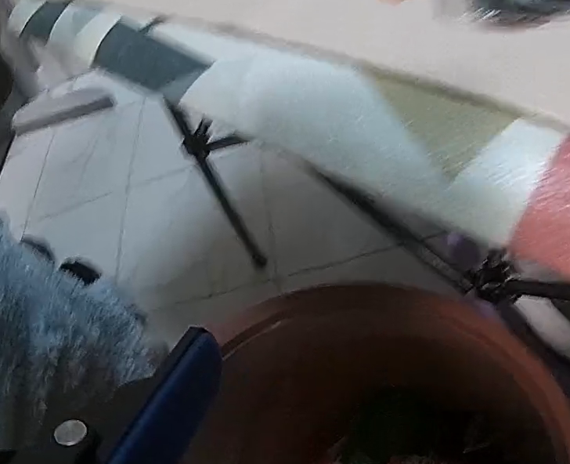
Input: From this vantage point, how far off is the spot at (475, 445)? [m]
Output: Somewhere near 0.37 metres.
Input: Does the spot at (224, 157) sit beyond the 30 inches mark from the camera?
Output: yes
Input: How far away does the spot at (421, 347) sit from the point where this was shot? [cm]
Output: Its depth is about 33 centimetres.
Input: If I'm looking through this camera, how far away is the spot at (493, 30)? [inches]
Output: It's roughly 7 inches from the lens.
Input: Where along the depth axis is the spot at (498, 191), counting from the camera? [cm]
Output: The depth is 14 centimetres.
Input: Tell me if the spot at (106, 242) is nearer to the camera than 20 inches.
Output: no
